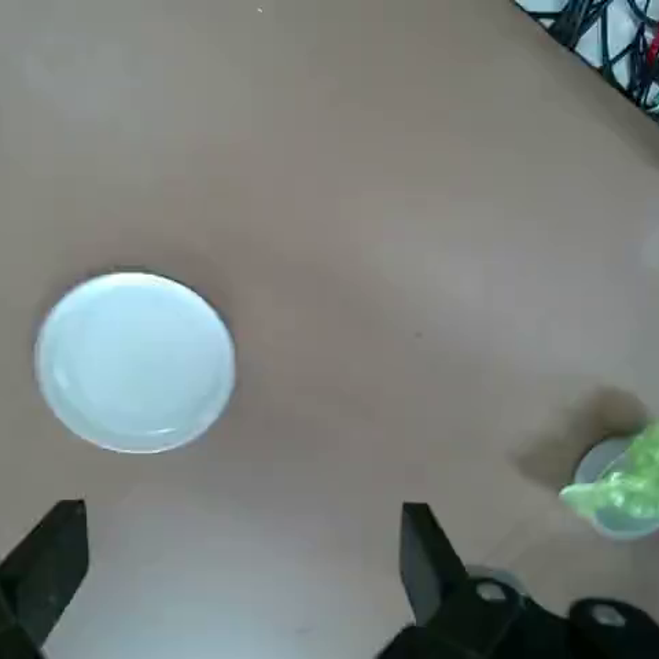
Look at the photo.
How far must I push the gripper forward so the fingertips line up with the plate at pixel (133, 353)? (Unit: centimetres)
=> 36.9
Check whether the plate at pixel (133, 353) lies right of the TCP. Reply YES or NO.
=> NO
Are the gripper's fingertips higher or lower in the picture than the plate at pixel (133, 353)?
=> lower
